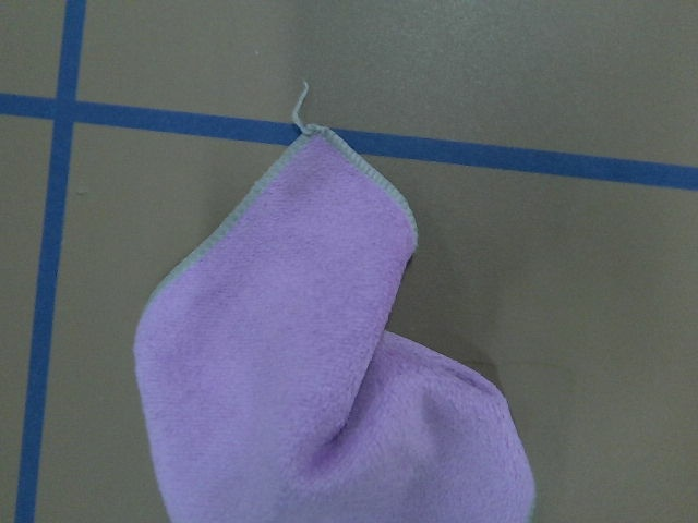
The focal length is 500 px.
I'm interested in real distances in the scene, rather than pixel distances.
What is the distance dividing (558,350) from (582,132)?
0.098 m

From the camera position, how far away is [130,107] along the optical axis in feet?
0.778

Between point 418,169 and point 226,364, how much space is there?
12.0cm

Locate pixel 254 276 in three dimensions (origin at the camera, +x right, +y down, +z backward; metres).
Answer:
(-0.043, 0.007, -0.225)

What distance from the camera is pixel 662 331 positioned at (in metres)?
0.223

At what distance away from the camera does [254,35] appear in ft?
0.759

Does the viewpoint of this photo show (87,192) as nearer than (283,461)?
No

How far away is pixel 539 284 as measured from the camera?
22.6 centimetres

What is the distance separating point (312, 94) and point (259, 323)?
0.349ft

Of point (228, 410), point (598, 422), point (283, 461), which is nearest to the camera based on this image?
point (283, 461)

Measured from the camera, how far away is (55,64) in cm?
23.9

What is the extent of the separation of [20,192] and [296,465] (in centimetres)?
18.8

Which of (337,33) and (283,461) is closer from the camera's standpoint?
(283,461)

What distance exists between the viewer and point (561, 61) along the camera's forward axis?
8.73 inches

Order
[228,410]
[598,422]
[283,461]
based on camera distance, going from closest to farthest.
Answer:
[283,461]
[228,410]
[598,422]

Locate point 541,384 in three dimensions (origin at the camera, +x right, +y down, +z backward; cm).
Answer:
(8.6, 5.6, -22.8)

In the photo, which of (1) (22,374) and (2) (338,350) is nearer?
(2) (338,350)

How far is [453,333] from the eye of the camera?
9.08 inches

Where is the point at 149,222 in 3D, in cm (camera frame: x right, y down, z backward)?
(-9.5, -1.8, -23.9)

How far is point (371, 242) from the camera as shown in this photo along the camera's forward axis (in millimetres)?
209

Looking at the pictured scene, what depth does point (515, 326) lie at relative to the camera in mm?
228

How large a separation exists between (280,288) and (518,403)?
12.0cm

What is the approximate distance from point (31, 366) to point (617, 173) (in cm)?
29.0
